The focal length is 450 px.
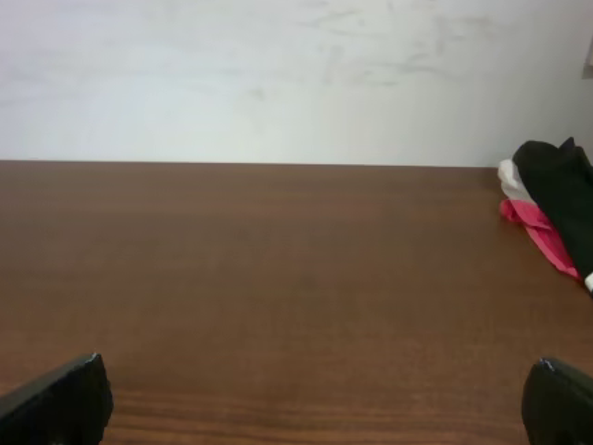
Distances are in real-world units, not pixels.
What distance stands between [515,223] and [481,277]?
12.0cm

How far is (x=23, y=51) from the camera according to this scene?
57.1cm

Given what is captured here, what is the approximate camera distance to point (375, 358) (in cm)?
32.2

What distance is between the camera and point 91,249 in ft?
1.471

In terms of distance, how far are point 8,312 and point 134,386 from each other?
0.146 meters

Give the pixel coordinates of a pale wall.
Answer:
[225,52]

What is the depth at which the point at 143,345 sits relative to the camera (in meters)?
0.338

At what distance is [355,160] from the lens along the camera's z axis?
2.046ft

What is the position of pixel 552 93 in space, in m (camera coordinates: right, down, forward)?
(0.338, -0.170, 0.565)

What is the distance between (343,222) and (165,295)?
8.00 inches

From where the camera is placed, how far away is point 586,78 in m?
0.553

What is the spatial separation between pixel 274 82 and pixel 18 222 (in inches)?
13.36

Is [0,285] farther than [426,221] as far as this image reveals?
No

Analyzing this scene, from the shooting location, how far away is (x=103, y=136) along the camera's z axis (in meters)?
0.622

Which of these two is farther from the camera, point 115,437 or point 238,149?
point 238,149

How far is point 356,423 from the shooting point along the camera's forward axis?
277 millimetres

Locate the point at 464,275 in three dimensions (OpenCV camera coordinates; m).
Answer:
(0.156, 0.049, 0.403)

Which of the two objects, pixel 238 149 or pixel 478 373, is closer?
pixel 478 373
